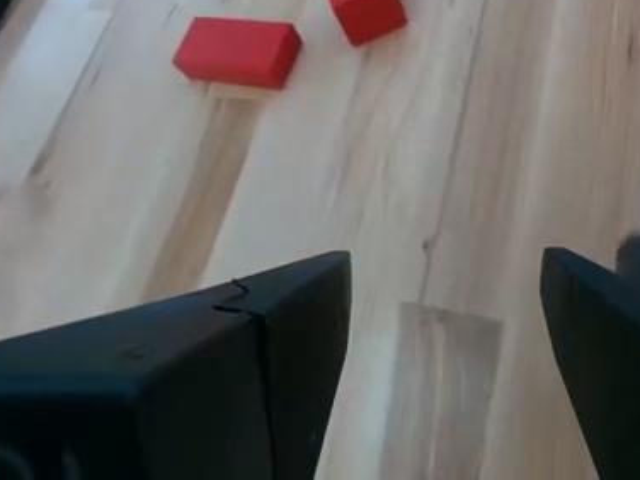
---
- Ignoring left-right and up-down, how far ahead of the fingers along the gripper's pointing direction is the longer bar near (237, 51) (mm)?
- Roughly 182 mm ahead of the tips.
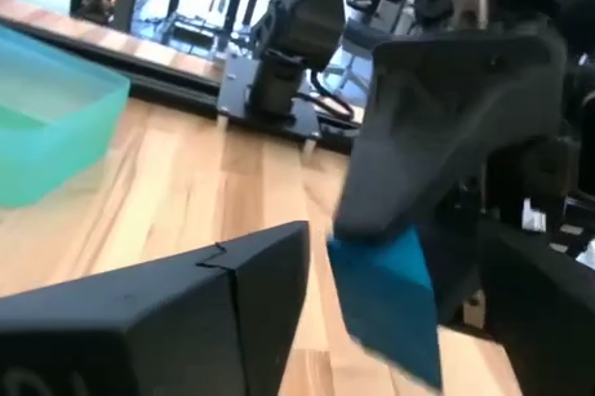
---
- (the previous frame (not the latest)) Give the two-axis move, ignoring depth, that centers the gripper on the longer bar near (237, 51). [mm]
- Just 88 mm left and 22 mm up.
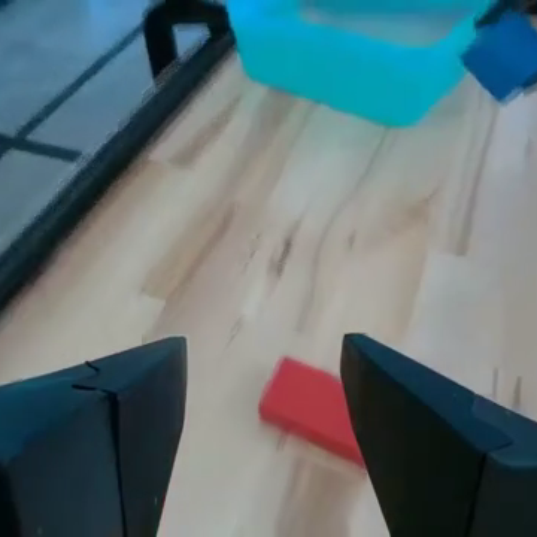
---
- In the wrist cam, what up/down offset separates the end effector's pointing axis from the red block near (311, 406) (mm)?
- A correction of 77 mm down.
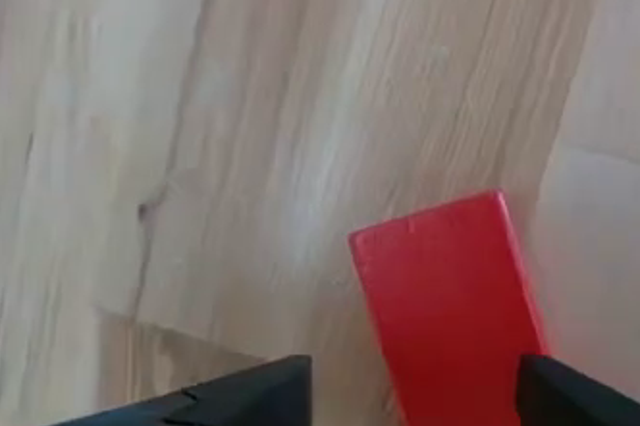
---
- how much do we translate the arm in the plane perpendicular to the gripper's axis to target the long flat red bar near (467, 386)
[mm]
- Move the gripper 10 mm right and 1 mm down.
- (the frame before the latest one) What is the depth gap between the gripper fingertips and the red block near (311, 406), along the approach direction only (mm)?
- Close to 91 mm.
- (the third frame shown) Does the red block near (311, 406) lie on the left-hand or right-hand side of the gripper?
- Looks like right.
